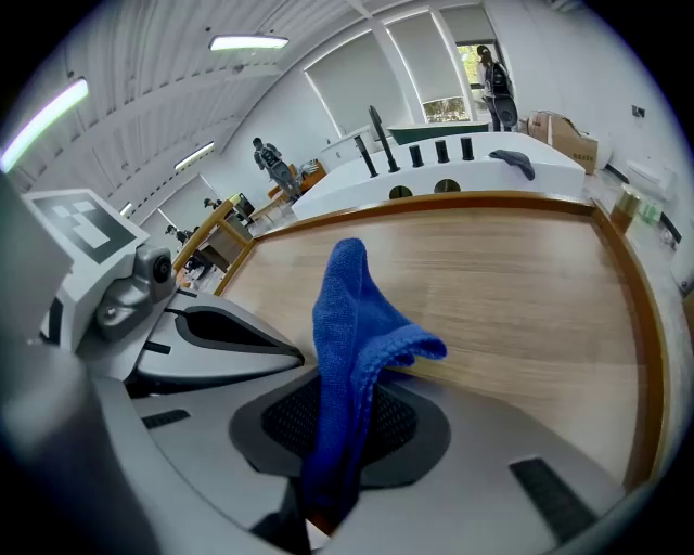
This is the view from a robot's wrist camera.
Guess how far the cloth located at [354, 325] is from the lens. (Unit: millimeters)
100 millimeters
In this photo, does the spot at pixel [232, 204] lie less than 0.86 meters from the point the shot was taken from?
yes
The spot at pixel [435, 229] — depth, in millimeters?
151 millimeters
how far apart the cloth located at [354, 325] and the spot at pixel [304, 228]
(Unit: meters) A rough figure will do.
0.26 meters
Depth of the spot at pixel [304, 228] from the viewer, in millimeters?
299 millimeters
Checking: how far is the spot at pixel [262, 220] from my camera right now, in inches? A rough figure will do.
162 inches
